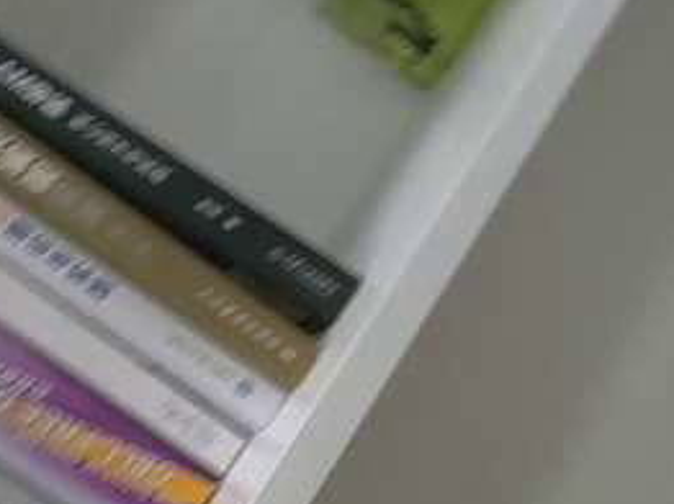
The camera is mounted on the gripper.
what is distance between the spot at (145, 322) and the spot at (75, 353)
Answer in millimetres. roughly 32 mm
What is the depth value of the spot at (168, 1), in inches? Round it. roughly 25 in
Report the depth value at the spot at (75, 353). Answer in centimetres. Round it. roughly 40 cm
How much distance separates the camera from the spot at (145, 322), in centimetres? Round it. roughly 39 cm
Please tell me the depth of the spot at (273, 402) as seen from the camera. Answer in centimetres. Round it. roughly 40 cm
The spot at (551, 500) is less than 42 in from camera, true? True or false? true
